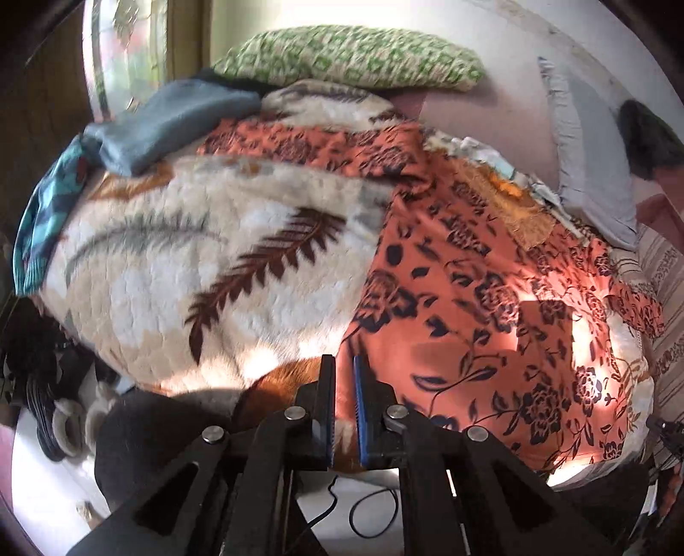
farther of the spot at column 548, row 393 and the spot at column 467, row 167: spot at column 467, row 167
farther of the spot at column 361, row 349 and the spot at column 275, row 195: spot at column 275, row 195
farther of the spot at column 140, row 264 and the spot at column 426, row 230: spot at column 426, row 230
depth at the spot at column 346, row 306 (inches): 9.1
